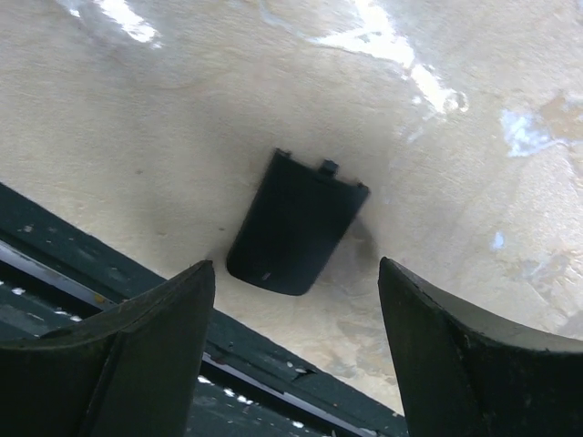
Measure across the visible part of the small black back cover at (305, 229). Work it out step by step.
True span ~ 3.7 cm
Edges: (251, 205), (336, 243)
Apparent span = sqrt((336 - 251)**2 + (243 - 205)**2) = 93 px
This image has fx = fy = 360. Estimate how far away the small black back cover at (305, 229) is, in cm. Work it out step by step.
Distance from the camera = focal length * true span / apparent span = 360 * 3.7 / 93 = 14.3 cm
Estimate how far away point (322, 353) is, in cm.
18.3
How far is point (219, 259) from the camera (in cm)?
14.9
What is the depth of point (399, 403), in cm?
21.1
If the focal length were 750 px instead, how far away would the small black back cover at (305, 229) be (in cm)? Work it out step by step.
Distance from the camera = focal length * true span / apparent span = 750 * 3.7 / 93 = 29.8 cm
